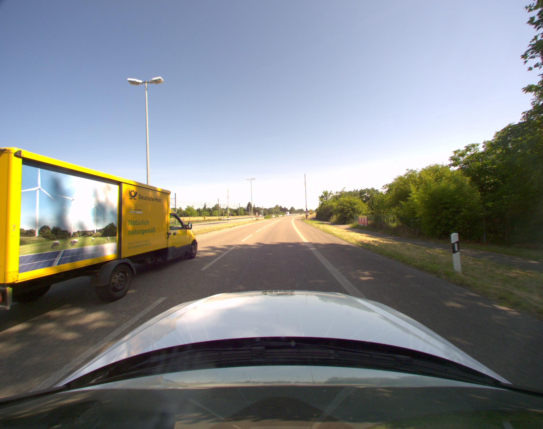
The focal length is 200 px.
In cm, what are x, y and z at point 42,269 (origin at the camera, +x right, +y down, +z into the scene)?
(-289, 70, 253)

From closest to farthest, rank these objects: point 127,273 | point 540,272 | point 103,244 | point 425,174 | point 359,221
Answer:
point 103,244
point 127,273
point 540,272
point 425,174
point 359,221

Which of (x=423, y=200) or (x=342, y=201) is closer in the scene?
(x=423, y=200)

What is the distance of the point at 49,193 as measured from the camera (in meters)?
2.61

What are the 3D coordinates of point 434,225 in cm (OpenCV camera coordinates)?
(1078, 82, 1376)

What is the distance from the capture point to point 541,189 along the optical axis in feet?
38.0

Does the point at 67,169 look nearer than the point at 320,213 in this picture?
Yes

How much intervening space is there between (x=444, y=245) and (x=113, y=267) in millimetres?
14470

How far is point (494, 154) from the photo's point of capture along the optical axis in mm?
15167

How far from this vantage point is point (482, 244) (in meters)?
11.4

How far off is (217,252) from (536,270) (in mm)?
10085

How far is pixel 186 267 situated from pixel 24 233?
3836 mm

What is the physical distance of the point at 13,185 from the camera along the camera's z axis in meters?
2.28

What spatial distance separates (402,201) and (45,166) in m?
23.2

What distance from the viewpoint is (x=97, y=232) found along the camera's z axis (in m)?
3.27

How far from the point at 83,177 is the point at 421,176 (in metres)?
21.1

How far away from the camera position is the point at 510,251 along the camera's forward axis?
28.9 ft

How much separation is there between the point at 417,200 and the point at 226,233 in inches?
566

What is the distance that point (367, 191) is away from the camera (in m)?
76.9

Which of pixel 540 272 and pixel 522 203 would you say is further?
pixel 522 203

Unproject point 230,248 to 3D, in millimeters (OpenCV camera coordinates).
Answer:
(-1984, 1559, 9064)

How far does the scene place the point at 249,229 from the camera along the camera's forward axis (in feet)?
67.3

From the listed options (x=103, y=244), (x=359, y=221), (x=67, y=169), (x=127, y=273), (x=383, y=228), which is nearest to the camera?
(x=67, y=169)
